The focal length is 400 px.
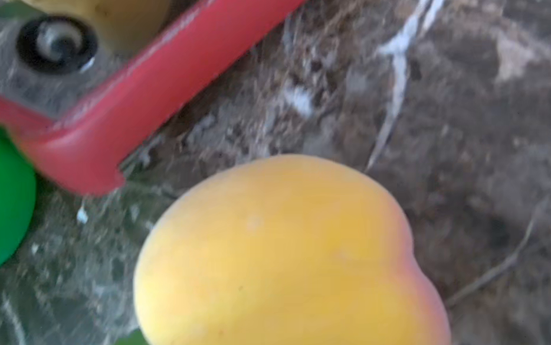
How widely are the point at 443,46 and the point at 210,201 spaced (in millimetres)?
107

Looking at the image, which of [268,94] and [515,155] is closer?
[515,155]

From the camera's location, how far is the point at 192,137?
18.0 cm

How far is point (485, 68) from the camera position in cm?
13.9

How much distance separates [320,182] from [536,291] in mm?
87

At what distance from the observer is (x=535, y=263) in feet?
0.409

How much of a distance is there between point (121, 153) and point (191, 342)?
80 millimetres

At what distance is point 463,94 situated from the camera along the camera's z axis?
140mm

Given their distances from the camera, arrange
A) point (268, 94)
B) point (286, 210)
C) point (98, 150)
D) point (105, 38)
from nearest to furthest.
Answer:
point (286, 210) < point (105, 38) < point (98, 150) < point (268, 94)

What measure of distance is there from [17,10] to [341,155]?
0.109 metres

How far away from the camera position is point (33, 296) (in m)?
0.200

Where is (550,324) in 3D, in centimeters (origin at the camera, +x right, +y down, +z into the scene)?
(8.6, 4.4, 12.1)

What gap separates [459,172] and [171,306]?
0.342ft

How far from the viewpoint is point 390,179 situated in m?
0.146

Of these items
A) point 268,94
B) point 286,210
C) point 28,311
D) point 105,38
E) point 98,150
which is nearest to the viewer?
point 286,210

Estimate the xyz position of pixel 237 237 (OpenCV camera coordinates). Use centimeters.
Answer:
(-0.8, 1.3, 8.5)

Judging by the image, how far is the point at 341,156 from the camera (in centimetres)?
15.4

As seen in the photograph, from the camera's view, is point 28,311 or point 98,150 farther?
point 28,311

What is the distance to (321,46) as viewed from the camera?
0.538 feet

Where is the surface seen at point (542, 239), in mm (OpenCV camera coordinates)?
(87, 20, 125)

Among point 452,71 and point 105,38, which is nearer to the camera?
point 105,38

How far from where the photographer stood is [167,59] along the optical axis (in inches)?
5.09

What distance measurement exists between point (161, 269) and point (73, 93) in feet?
0.222
